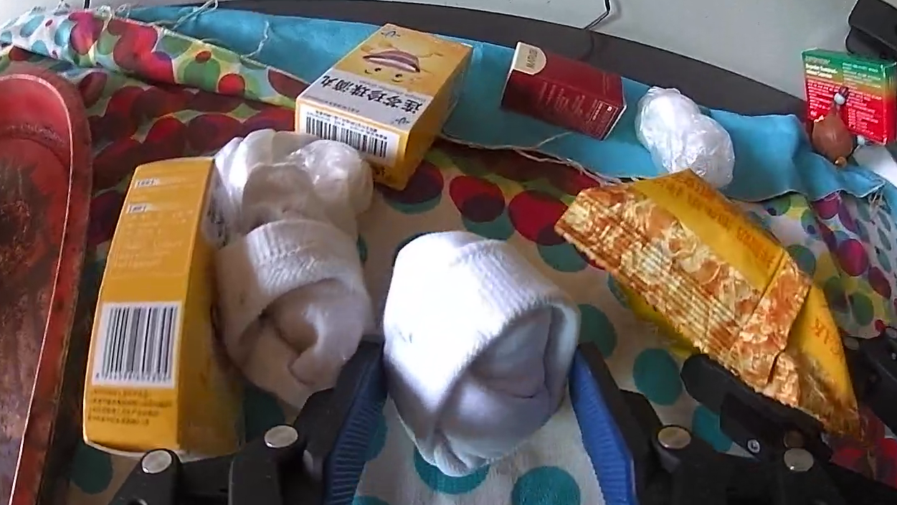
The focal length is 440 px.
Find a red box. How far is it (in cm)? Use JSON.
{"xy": [563, 90], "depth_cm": 21.3}
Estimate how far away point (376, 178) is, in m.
0.17
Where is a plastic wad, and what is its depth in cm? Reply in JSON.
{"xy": [681, 137], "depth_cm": 19.9}
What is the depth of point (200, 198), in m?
0.11
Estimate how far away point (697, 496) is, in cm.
5.8
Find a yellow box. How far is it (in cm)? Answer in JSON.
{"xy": [147, 305], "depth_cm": 8.5}
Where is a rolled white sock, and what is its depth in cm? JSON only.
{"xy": [477, 334], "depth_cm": 9.5}
